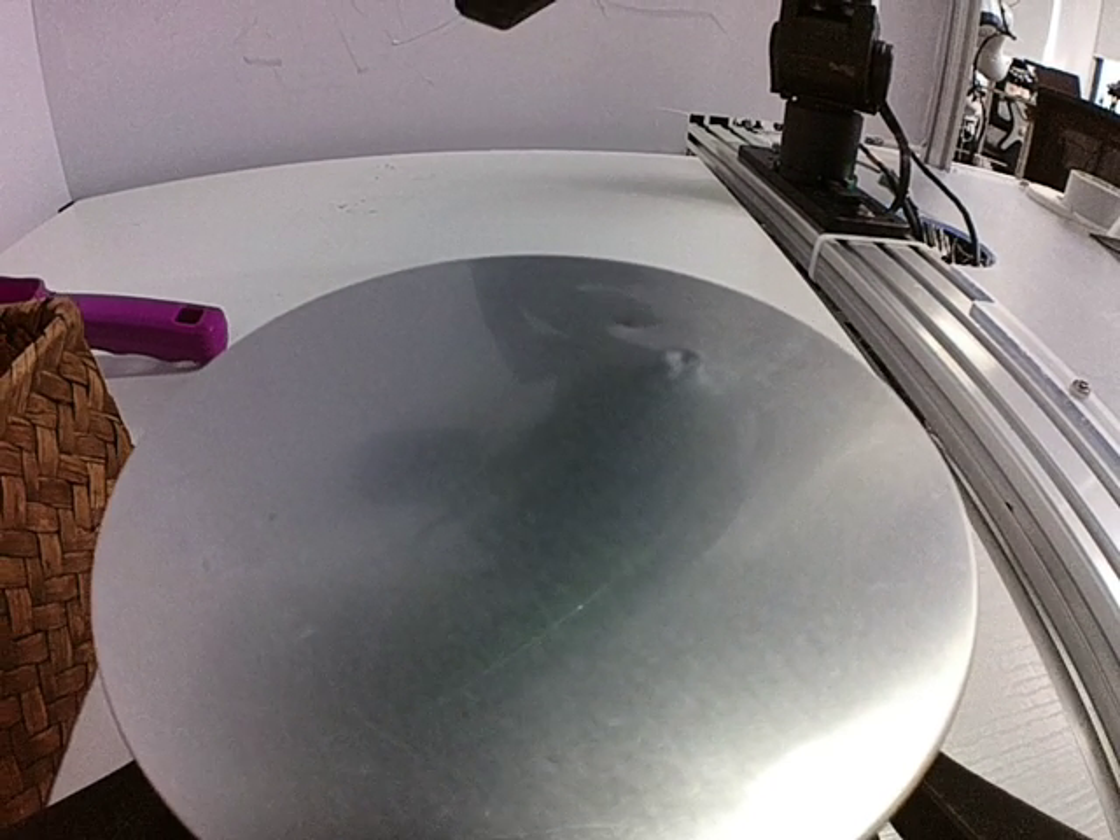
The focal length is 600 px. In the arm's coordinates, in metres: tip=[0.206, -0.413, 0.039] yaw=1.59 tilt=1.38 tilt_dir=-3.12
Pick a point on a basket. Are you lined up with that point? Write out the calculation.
Basket: at (63, 436)
Spot straight below the gripper: (540, 716)
Offset right in the image ≈ -0.124 m
Offset up in the image ≈ 0.048 m
Image right, in the arm's axes = (cos(yaw), sin(yaw)) = (cos(1.59), sin(1.59)) = (-0.019, 1.000)
Image up, in the arm's axes = (-sin(yaw), cos(yaw)) = (-1.000, -0.019)
Move = offset right × image right + offset up × image up = -0.124 × (-0.019, 1.000) + 0.048 × (-1.000, -0.019) = (-0.046, -0.125) m
Target = tip + move = (0.206, -0.413) + (-0.046, -0.125) = (0.160, -0.538) m
Distance to move = √((-0.046)² + (-0.125)²) = 0.133 m
Lined up (within 0.02 m)? 0.133 ≥ 0.02, so no
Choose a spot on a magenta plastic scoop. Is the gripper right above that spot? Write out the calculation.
Magenta plastic scoop: at (168, 331)
Spot straight below the gripper: (540, 716)
Offset right in the image ≈ -0.165 m
Offset up in the image ≈ 0.158 m
Image right, in the arm's axes = (cos(yaw), sin(yaw)) = (cos(1.59), sin(1.59)) = (-0.019, 1.000)
Image up, in the arm's axes = (-sin(yaw), cos(yaw)) = (-1.000, -0.019)
Move = offset right × image right + offset up × image up = -0.165 × (-0.019, 1.000) + 0.158 × (-1.000, -0.019) = (-0.155, -0.168) m
Target = tip + move = (0.206, -0.413) + (-0.155, -0.168) = (0.051, -0.581) m
Distance to move = √((-0.155)² + (-0.168)²) = 0.229 m
Lined up (within 0.02 m)? 0.229 ≥ 0.02, so no
